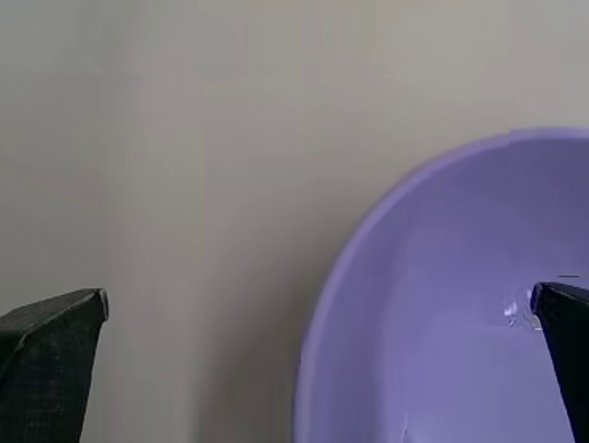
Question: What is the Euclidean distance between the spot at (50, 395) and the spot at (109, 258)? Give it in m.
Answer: 0.091 metres

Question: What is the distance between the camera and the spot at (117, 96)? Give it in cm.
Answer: 19.0 centimetres

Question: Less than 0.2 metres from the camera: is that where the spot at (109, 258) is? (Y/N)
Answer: Y

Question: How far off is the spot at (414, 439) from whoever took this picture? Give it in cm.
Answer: 14.8 centimetres

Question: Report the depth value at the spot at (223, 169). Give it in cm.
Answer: 18.2 centimetres

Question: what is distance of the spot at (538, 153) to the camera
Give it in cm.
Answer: 13.5 centimetres

